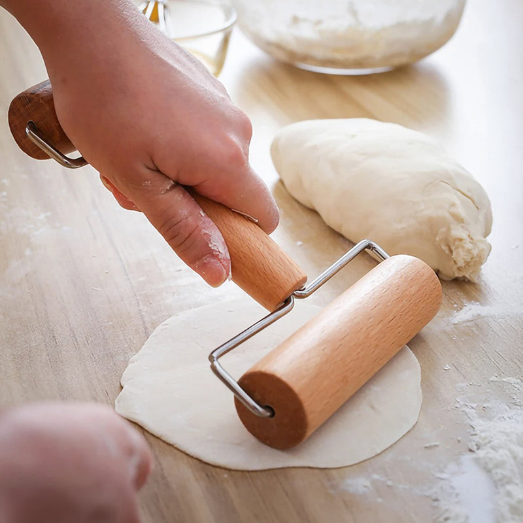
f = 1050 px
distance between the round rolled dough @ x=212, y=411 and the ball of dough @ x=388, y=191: 16.6 cm
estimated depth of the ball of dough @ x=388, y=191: 57.4 cm
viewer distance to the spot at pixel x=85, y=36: 46.0 cm
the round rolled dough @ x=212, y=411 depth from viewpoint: 48.7 cm
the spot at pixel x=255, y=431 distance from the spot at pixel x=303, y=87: 36.8 cm
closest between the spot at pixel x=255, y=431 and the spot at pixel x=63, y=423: the spot at pixel x=63, y=423
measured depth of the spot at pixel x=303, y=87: 77.1 cm
